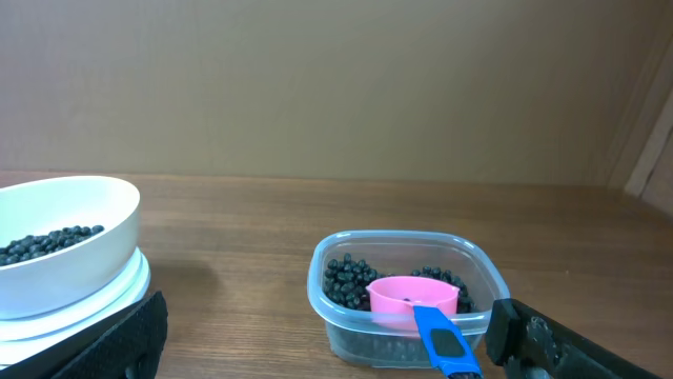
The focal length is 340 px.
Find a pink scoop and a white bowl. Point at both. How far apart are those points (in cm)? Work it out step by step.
Pink scoop: at (389, 303), depth ≈ 26.6 cm
White bowl: at (45, 205), depth ≈ 35.9 cm
Offset in the image plane ≈ 35.7 cm
Depth offset = 35.9 - 26.6 = 9.3 cm
Distance = √(offset in the image plane² + depth offset²) = √(35.7² + 9.3²) = 36.9 cm
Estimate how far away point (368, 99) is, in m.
0.574
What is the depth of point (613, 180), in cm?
63.1
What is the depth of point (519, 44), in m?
0.532
